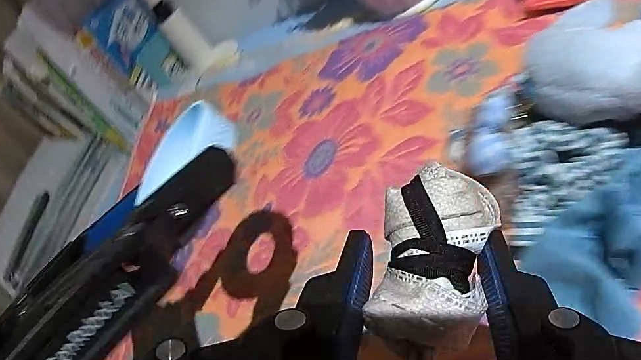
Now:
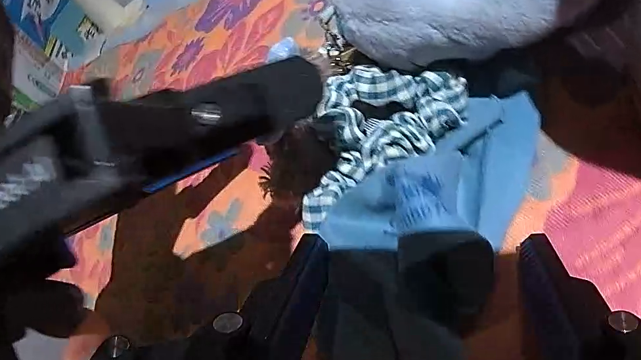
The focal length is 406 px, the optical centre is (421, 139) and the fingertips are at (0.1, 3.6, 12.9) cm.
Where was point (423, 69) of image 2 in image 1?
[589, 125]
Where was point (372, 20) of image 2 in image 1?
[565, 89]
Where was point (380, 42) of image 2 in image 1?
[567, 105]
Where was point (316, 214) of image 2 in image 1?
[534, 231]
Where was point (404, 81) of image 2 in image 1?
[578, 134]
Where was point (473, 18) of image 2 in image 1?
out of view
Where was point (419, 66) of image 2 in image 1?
[588, 123]
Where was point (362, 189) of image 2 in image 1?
[572, 210]
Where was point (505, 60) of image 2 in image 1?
[640, 123]
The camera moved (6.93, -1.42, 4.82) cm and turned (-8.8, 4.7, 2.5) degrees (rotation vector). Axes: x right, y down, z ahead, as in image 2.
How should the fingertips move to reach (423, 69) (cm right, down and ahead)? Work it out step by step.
Same point in image 1: (589, 125)
Lens distortion: too large to triangulate
Depth by eye ~ 14.6 cm
Right of the camera = (x - centre x) * depth / focal length = (423 - 421) * 14.6 / 406 = 0.1 cm
Down from the camera = (y - centre y) * depth / focal length = (69 - 139) * 14.6 / 406 = -2.5 cm
Offset = (right, down, depth) - fingertips = (0.1, -2.5, 14.6) - (0.1, 3.6, 12.9) = (0.0, -6.1, 1.7) cm
Would the fingertips close on that exact spot? no
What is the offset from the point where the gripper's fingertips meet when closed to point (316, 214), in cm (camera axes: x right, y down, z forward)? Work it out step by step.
Same point in image 1: (534, 231)
Lens distortion: small
With the camera's turn undone = (534, 231) rotated by (8.8, -4.7, -2.5) degrees = (499, 162)
Parallax in x = 499 - 316 = 183 px
Pixels from centre = 499 - 421 = 78 px
Depth = (focal length * move right - pixels from centre * move ahead) / parallax = (406 * 6.93 - 78 * 4.82) / 183 = (2813.58 - 375.96) / 183 = 2437.62 / 183 = 13.3 cm
Right of the camera ~ -3.6 cm
Down from the camera ~ 2.6 cm
Offset = (right, down, depth) - fingertips = (-3.6, 2.6, 13.3) - (0.1, 3.6, 12.9) = (-3.7, -1.0, 0.4) cm
Would the fingertips close on that exact spot? maybe
